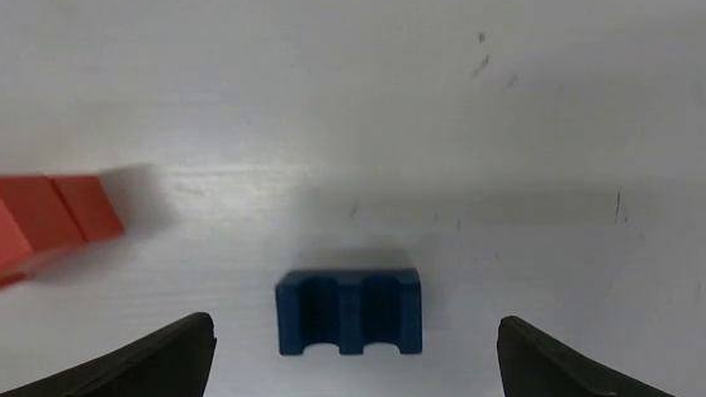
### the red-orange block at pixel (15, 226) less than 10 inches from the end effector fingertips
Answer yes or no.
Yes

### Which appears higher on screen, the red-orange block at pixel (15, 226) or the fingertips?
The red-orange block at pixel (15, 226)

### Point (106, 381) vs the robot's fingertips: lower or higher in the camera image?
Lower

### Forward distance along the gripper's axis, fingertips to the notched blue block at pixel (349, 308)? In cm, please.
3.5 centimetres

